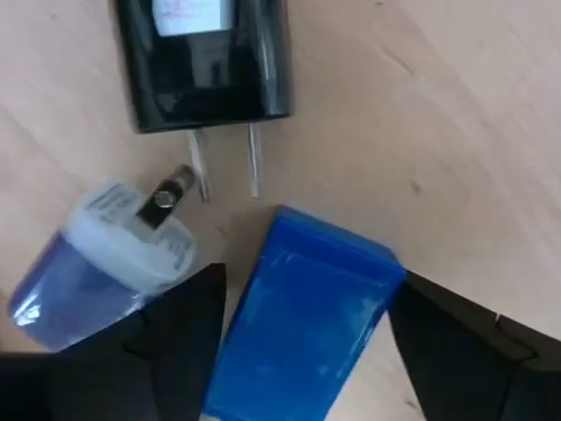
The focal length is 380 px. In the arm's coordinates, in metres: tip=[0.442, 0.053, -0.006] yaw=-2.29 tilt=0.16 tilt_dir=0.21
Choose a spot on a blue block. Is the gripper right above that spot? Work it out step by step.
Blue block: pixel (327, 278)
Spot straight below the gripper: (304, 280)
Error right in the picture ~ 0.006 m
Error up in the picture ~ 0.007 m
Picture right, in the arm's axes = (cos(yaw), sin(yaw)) = (cos(-2.29), sin(-2.29)) = (-0.659, -0.752)
Picture up, in the arm's axes = (-sin(yaw), cos(yaw)) = (0.752, -0.659)
Move = error right * picture right + error up * picture up = 0.006 * (-0.659, -0.752) + 0.007 * (0.752, -0.659) = (0.001, -0.009) m
Goal = tip + move = (0.442, 0.053) + (0.001, -0.009) = (0.443, 0.044) m
Distance to move = sqrt(0.001**2 + (-0.009)**2) = 0.009 m
Lined up (within 0.02 m)? 0.009 < 0.02, so yes
